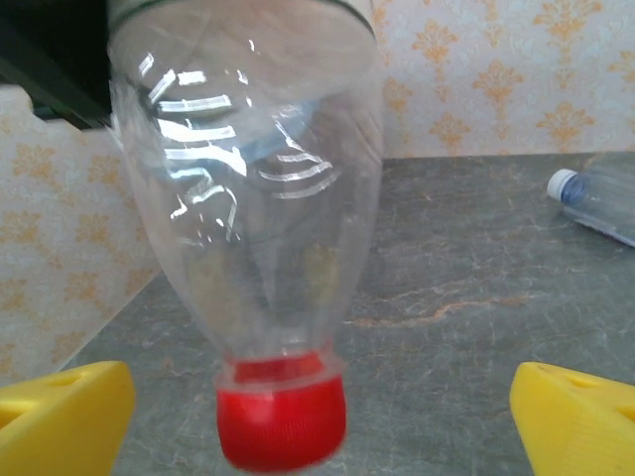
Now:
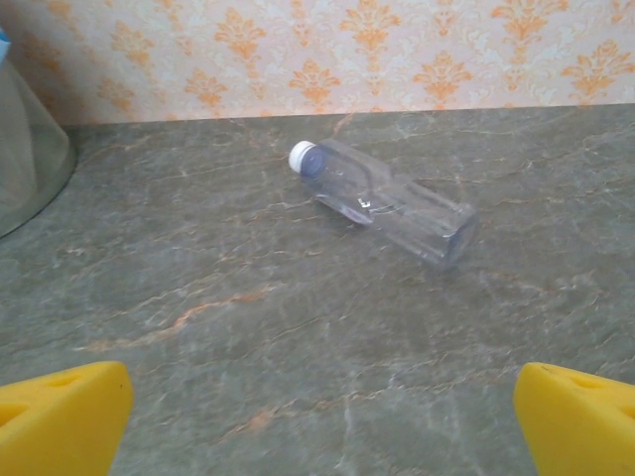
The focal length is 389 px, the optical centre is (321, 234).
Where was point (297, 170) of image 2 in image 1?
[556, 195]
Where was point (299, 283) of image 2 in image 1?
[563, 294]
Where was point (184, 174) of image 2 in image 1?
[428, 198]
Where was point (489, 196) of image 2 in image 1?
out of view
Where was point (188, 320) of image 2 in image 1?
[447, 313]
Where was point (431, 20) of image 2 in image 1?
out of view
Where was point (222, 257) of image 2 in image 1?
[476, 265]
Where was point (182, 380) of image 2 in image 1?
[447, 360]
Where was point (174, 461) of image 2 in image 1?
[447, 426]
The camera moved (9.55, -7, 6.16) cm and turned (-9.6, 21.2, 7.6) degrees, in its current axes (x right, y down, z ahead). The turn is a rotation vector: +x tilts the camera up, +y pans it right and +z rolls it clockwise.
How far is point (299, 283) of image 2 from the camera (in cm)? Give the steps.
In image 1: (563, 294)
Lens distortion: small
Without the rotation = (563, 294) rotated by (9.6, -21.2, -7.6) degrees = (395, 205)
Shift in x = 395 - 299 = 96 px
Pixels from centre = 395 - 321 = 74 px
Depth = (focal length * move right - pixels from centre * move ahead) / shift = (389 * 9.55 - 74 * 6.16) / 96 = (3714.95 - 455.84) / 96 = 3259.11 / 96 = 33.9 cm
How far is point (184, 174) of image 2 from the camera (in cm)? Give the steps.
In image 1: (428, 198)
Lens distortion: small
Without the rotation = (428, 198) rotated by (9.6, -21.2, -7.6) degrees = (272, 128)
Shift in x = 272 - 184 = 88 px
Pixels from centre = 272 - 321 = -49 px
Depth = (focal length * move right - pixels from centre * move ahead) / shift = (389 * 9.55 - (-49) * 6.16) / 88 = (3714.95 - (-301.84)) / 88 = 4016.79 / 88 = 45.6 cm
